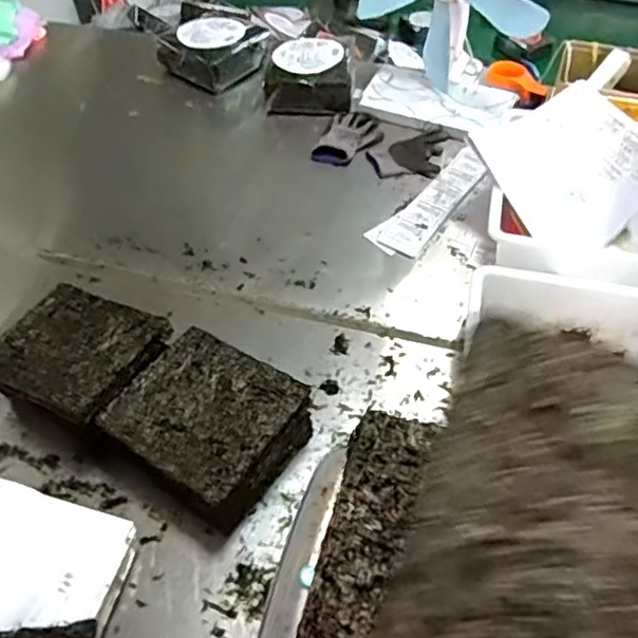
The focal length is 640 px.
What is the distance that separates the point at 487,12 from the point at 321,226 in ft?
1.80

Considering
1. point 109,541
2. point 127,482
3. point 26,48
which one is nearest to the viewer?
point 109,541

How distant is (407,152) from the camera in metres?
1.27

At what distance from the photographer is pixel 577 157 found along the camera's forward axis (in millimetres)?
1122

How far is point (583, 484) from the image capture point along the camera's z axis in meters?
0.34

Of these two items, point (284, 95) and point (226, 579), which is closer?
point (226, 579)

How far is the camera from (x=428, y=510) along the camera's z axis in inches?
12.76

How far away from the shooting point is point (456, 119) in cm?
131.1

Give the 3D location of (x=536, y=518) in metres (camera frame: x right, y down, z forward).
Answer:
(0.111, 0.102, 0.328)

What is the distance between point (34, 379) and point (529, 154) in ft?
2.92

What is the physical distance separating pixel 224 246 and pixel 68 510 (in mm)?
518

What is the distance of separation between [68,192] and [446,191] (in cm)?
89.5

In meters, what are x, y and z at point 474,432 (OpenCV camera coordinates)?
(0.083, 0.060, 0.340)

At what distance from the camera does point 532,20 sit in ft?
3.97

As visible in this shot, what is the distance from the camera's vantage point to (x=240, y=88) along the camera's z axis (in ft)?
4.92

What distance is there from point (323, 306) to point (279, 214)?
230mm

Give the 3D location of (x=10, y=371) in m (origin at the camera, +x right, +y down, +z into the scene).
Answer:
(-0.404, 0.068, 0.841)

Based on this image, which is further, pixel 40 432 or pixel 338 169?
pixel 338 169

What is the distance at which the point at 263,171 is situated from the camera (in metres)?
1.28

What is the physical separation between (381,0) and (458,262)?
2.093 feet

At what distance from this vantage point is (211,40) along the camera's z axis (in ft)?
4.63

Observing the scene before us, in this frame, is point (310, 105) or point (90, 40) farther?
point (90, 40)

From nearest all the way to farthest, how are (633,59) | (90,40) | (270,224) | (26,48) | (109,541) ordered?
(109,541) < (270,224) < (633,59) < (26,48) < (90,40)
